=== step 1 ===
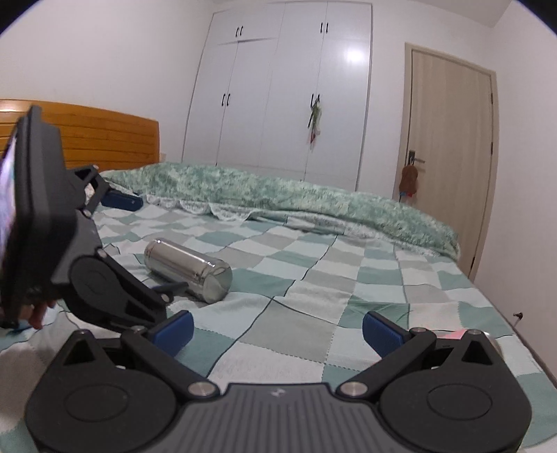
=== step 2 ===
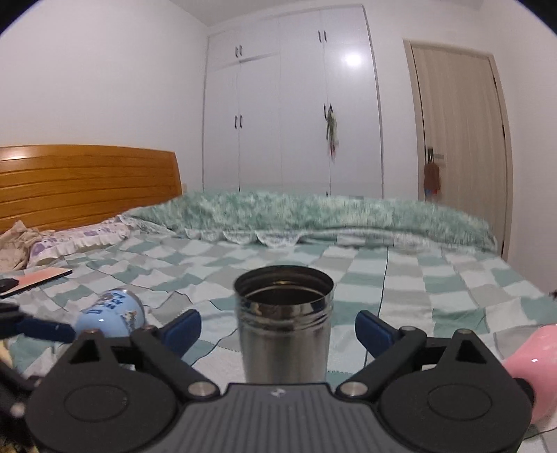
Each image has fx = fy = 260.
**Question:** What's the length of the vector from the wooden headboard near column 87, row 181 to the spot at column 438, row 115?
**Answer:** approximately 2.52 meters

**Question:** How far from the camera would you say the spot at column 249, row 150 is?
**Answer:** approximately 2.20 meters

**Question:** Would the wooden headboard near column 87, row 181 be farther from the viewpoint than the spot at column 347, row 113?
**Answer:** nope

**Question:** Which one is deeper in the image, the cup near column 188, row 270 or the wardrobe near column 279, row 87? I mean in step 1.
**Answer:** the wardrobe

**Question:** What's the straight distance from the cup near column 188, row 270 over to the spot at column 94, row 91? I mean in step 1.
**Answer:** approximately 1.80 meters

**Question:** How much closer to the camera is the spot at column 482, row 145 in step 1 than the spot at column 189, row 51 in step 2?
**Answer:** 0.36 meters

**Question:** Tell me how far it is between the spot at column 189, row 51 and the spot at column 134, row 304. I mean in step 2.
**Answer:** approximately 2.65 meters

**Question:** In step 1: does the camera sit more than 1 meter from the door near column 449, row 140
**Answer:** yep

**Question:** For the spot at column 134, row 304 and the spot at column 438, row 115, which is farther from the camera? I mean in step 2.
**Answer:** the spot at column 438, row 115

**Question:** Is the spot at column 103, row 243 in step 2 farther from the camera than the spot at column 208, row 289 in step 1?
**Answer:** yep

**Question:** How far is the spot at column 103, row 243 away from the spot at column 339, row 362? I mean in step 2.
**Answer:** approximately 1.09 meters

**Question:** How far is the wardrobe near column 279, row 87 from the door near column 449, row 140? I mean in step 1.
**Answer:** approximately 1.48 meters

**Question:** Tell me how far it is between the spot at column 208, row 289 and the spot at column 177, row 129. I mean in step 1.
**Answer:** approximately 2.34 meters

